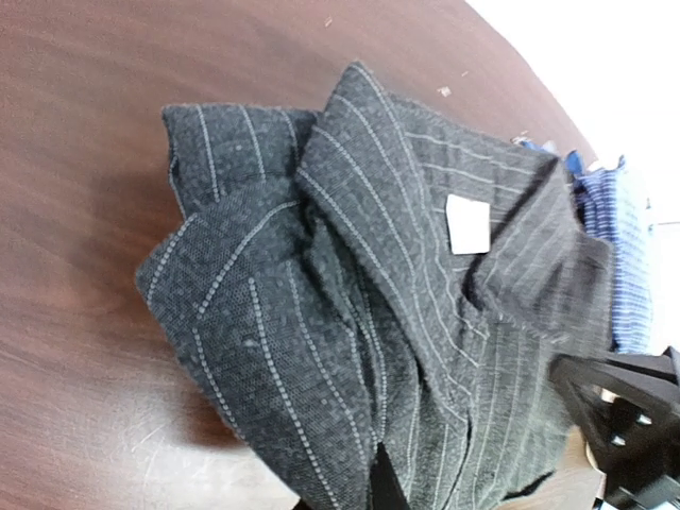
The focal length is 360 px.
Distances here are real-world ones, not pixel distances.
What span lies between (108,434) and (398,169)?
20.3 cm

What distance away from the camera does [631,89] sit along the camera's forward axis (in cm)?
38.9

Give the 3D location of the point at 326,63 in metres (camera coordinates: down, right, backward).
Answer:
(-0.151, -0.016, -0.237)

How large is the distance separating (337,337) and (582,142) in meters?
0.610

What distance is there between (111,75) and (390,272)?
0.657 ft

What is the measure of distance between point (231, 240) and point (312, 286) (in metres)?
0.023

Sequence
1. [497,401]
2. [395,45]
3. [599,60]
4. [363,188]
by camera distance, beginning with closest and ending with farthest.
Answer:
1. [363,188]
2. [497,401]
3. [395,45]
4. [599,60]

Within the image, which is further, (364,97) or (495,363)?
(495,363)

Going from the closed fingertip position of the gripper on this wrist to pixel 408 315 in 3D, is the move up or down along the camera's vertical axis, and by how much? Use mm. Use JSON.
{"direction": "up", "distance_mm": 38}

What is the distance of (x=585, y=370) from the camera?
6.17 inches

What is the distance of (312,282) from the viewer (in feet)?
0.295

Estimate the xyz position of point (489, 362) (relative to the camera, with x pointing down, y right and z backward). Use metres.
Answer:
(0.046, 0.067, -0.156)

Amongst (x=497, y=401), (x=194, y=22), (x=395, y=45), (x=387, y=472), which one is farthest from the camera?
(x=395, y=45)

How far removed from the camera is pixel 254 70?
8.21 inches

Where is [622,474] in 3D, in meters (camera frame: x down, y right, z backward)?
(0.119, 0.156, -0.138)

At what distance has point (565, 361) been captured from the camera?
16.8 cm

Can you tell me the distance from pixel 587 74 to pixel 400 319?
1.816ft

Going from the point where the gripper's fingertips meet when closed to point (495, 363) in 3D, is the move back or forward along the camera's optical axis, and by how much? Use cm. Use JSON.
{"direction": "forward", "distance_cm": 6.5}

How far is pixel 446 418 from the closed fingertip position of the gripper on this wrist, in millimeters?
42

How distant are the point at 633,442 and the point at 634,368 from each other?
4.3 cm

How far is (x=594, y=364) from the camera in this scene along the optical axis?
0.157 metres

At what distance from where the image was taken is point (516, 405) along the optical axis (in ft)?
0.528

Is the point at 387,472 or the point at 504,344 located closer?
the point at 387,472

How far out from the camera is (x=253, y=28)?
0.680 ft

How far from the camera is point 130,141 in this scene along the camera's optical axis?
0.169m

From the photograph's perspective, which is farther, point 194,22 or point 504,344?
point 194,22

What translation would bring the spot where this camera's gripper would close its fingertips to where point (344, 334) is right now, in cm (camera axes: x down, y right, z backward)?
(-3.6, -0.2, 0.3)
